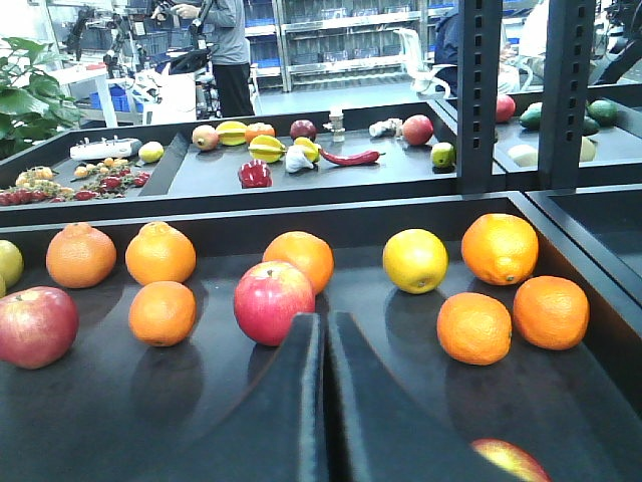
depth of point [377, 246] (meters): 0.802
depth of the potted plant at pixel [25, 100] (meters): 2.132
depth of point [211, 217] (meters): 0.801
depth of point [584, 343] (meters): 0.531
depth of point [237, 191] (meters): 0.903
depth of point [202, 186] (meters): 1.169
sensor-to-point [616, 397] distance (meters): 0.464
